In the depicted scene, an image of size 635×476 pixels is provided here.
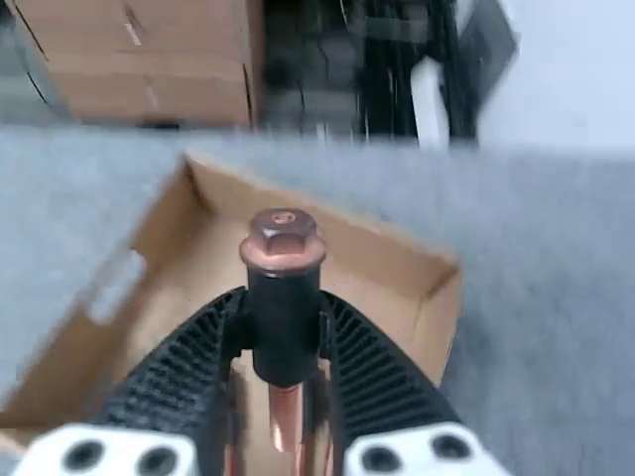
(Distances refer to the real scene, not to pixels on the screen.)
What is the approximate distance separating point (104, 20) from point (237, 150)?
842 mm

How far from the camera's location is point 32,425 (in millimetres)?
245

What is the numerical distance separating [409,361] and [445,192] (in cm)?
26.6

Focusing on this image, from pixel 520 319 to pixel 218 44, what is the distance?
954 millimetres

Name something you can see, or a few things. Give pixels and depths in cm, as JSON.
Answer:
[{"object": "black sleeve", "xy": [284, 277], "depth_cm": 11.3}]

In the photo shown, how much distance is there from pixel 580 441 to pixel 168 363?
0.29 metres

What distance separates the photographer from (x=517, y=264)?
323mm

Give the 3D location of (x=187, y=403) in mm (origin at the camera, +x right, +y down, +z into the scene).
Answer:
(-24, 33, 88)

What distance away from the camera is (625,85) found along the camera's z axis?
1.839 feet

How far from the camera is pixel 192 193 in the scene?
31.7cm

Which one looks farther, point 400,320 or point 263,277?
point 400,320

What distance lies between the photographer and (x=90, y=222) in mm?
330

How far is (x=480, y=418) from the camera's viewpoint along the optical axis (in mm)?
284

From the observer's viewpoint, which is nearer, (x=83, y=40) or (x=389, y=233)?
(x=389, y=233)

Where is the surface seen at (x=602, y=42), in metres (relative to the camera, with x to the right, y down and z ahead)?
(0.392, -0.256, 0.604)

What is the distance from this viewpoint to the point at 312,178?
0.36 metres

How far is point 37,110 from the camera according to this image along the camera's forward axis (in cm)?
133.9

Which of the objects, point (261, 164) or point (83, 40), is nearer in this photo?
point (261, 164)
